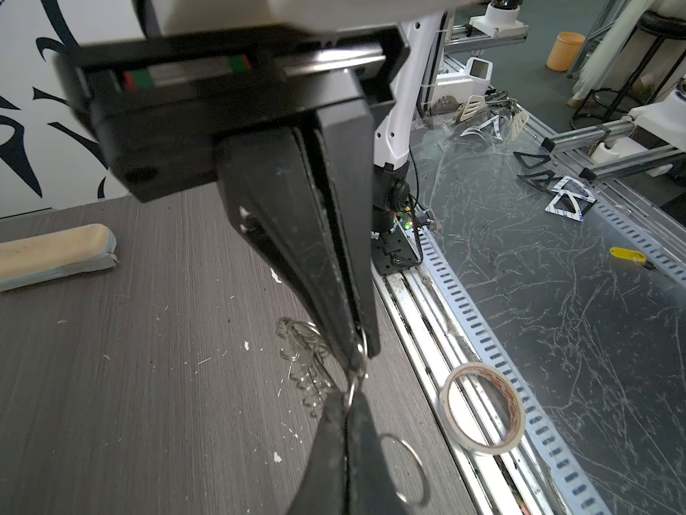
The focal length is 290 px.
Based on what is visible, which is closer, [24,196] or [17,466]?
[17,466]

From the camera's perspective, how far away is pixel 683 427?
1.153 feet

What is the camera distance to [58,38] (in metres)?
0.437

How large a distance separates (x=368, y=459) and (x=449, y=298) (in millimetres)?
416

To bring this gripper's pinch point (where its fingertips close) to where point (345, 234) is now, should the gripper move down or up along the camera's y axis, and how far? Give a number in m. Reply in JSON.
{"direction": "up", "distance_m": 0.054}

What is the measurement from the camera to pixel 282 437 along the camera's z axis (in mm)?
349

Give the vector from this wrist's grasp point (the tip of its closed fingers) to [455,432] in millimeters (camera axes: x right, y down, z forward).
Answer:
(127, 137, 236)

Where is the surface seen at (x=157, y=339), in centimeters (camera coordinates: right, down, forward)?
(-26.5, 10.9, 41.7)

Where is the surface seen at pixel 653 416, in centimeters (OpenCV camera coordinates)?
(38.1, 18.3, 35.8)

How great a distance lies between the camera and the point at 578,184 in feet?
1.915

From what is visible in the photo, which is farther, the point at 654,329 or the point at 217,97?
the point at 654,329

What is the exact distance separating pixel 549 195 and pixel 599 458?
0.431m

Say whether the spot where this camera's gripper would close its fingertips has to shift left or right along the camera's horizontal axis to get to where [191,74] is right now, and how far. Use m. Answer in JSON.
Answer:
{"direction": "left", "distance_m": 0.037}

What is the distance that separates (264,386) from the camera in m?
0.381

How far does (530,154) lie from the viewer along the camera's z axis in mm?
647

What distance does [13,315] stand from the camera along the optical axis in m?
0.438

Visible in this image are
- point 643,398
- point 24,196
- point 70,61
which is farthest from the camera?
point 24,196

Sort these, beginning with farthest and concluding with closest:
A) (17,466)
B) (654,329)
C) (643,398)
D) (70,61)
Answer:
(654,329)
(643,398)
(17,466)
(70,61)

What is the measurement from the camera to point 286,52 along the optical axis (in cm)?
8.3

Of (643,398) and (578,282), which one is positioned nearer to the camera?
(643,398)

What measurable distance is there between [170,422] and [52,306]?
0.278 meters

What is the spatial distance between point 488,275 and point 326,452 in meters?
0.472

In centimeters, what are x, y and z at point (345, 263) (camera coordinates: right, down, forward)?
(0.1, 0.1, 9.2)

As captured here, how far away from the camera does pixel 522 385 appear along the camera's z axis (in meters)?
0.380

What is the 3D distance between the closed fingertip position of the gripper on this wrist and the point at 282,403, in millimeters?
310

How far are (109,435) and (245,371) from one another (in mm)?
162

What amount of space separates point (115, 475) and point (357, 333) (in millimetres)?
401
